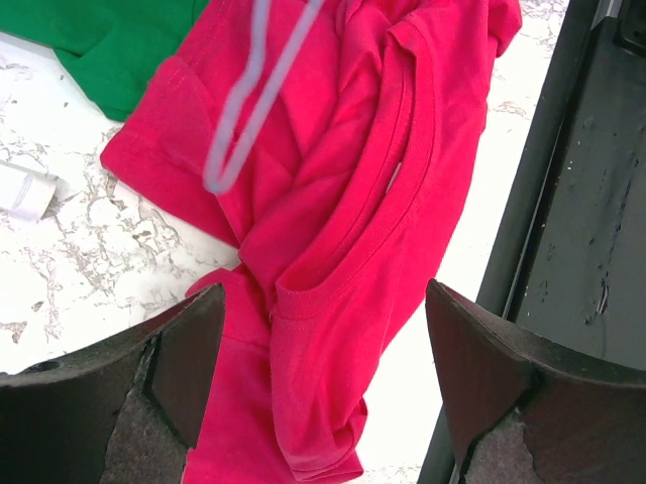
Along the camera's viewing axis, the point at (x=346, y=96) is 0.291 meters out.
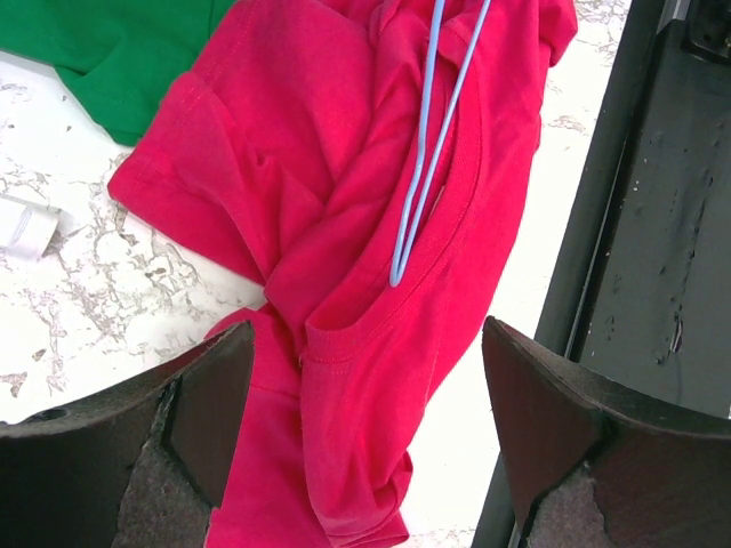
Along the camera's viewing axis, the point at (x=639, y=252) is 0.332 meters out.
